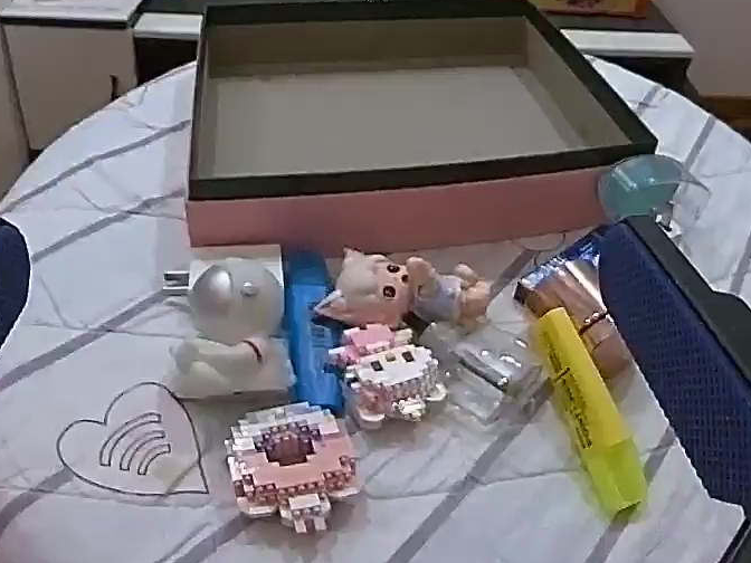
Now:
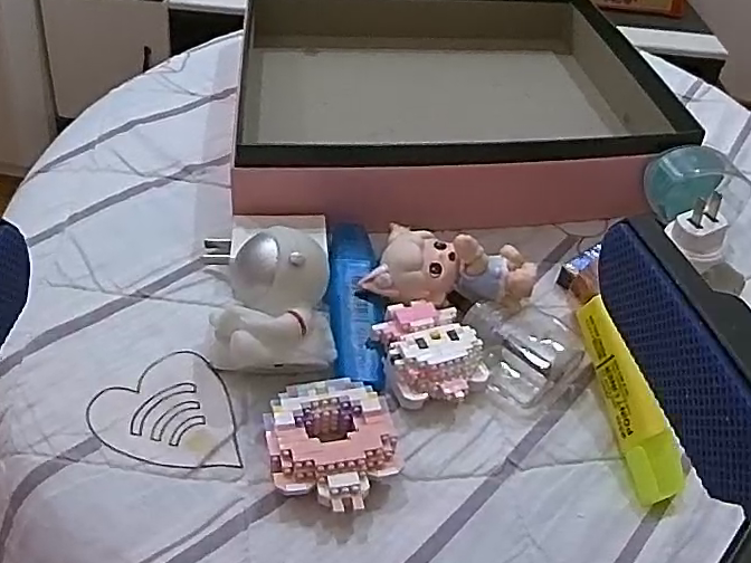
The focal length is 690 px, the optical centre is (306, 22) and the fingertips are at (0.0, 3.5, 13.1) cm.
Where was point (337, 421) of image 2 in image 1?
[296, 445]
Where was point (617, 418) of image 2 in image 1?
[576, 430]
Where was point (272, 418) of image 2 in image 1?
[233, 444]
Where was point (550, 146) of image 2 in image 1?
[505, 164]
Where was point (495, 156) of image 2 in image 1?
[450, 177]
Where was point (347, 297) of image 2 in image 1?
[303, 323]
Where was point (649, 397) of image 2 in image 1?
[610, 406]
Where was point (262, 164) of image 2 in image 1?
[217, 197]
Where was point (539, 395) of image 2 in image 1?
[498, 411]
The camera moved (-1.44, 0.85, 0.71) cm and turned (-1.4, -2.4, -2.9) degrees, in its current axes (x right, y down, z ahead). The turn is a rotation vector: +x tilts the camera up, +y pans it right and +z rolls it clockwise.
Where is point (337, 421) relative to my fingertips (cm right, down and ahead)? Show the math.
Match in image 1: (296, 445)
Lens distortion: too large to triangulate
Depth by eye ~ 24.9 cm
Right of the camera ~ 1.2 cm
Down from the camera ~ 16.4 cm
Offset = (right, down, depth) - fingertips = (1.2, 16.4, 24.9) - (0.0, 3.5, 13.1) = (1.2, 12.9, 11.8) cm
If I closed now, would that point be between the fingertips? no
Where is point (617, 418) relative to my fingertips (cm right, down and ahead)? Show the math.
Match in image 1: (576, 430)
Lens distortion: too large to triangulate
Depth by eye ~ 24.5 cm
Right of the camera ~ 13.7 cm
Down from the camera ~ 17.5 cm
Offset = (right, down, depth) - fingertips = (13.7, 17.5, 24.5) - (0.0, 3.5, 13.1) = (13.7, 14.0, 11.4) cm
If I closed now, would that point be between the fingertips? no
